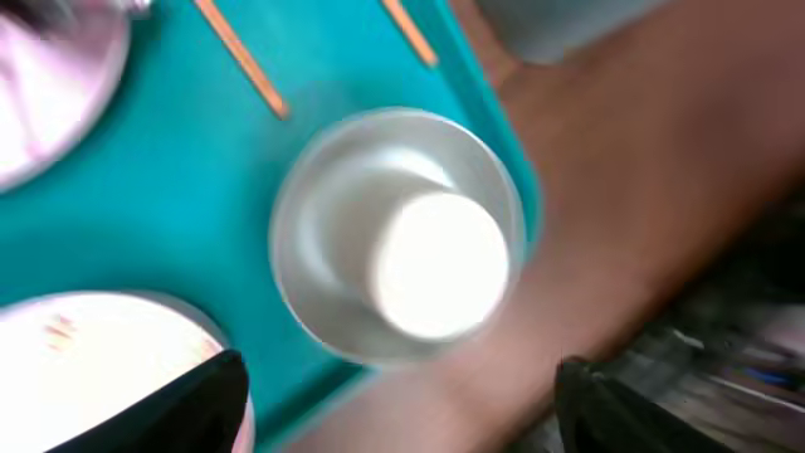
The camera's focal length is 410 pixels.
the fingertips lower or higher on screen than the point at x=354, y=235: Lower.
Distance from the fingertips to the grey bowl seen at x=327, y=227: 12 cm.
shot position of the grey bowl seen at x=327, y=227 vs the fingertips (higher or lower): Higher.
